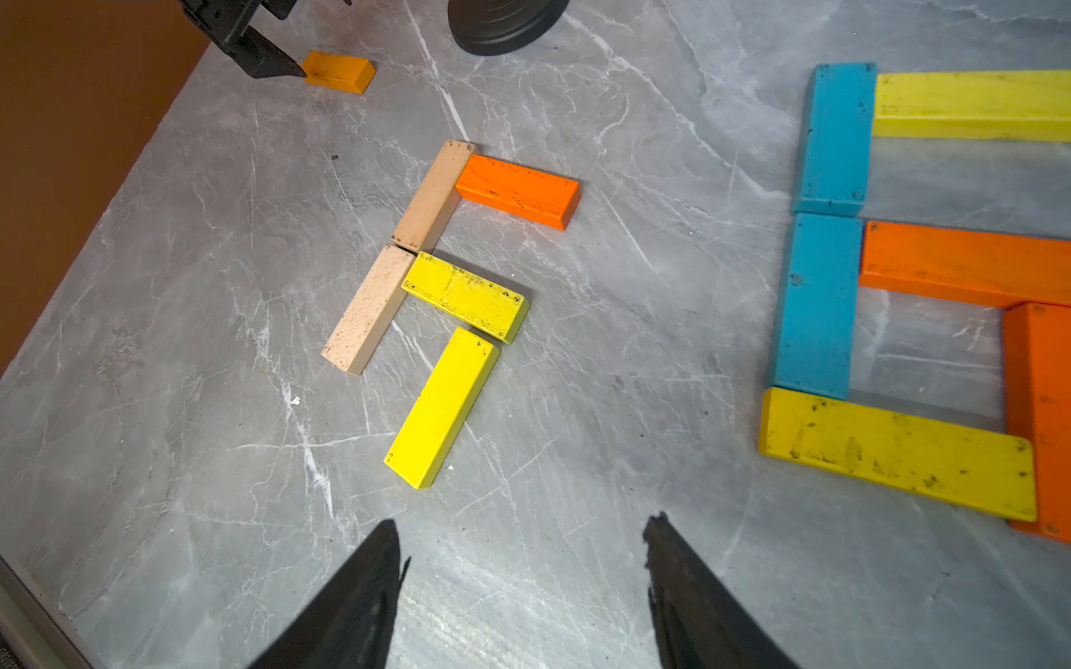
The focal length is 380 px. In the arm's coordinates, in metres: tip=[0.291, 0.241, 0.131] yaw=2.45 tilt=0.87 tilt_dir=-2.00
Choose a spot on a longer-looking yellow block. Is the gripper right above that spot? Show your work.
Longer-looking yellow block: at (954, 105)
Going straight down, the gripper lands at: (591, 509)
Offset right in the picture ≈ 0.202 m
Offset up in the picture ≈ 0.186 m
Picture right, in the arm's axes = (cos(yaw), sin(yaw)) = (cos(2.45), sin(2.45)) = (-0.770, 0.638)
Picture up, in the arm's axes = (-sin(yaw), cos(yaw)) = (-0.638, -0.770)
Move = offset right * picture right + offset up * picture up = 0.202 * (-0.770, 0.638) + 0.186 * (-0.638, -0.770) = (-0.274, -0.014) m
Goal = tip + move = (0.291, 0.241) + (-0.274, -0.014) = (0.017, 0.227) m
Length of the move = sqrt((-0.274)^2 + (-0.014)^2) = 0.274 m
Lined up (within 0.02 m)? 0.274 >= 0.02, so no
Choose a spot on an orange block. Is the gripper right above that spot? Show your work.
Orange block: at (537, 196)
Going straight down, the gripper lands at: (591, 509)
Offset right in the picture ≈ -0.024 m
Offset up in the picture ≈ 0.183 m
Picture right, in the arm's axes = (cos(yaw), sin(yaw)) = (cos(2.45), sin(2.45)) = (-0.770, 0.638)
Picture up, in the arm's axes = (-sin(yaw), cos(yaw)) = (-0.638, -0.770)
Move = offset right * picture right + offset up * picture up = -0.024 * (-0.770, 0.638) + 0.183 * (-0.638, -0.770) = (-0.098, -0.156) m
Goal = tip + move = (0.291, 0.241) + (-0.098, -0.156) = (0.193, 0.085) m
Length of the move = sqrt((-0.098)^2 + (-0.156)^2) = 0.184 m
Lined up (within 0.02 m)? 0.184 >= 0.02, so no
